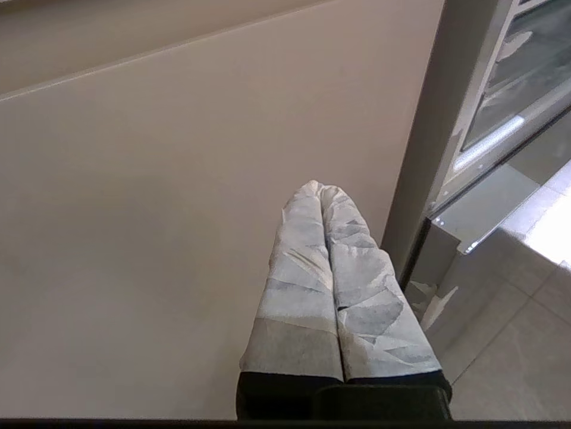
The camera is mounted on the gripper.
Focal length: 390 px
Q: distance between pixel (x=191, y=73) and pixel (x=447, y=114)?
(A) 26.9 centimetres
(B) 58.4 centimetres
(A)
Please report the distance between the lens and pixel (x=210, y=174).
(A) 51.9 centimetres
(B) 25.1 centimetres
(B)
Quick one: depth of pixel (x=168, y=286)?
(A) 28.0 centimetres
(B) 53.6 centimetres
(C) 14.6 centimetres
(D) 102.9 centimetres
(A)
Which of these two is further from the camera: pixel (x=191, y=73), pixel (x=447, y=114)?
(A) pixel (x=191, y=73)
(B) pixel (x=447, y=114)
(B)
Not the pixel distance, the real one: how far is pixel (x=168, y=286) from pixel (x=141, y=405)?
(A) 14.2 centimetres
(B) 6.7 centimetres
(A)
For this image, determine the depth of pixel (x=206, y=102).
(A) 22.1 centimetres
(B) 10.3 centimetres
(A)
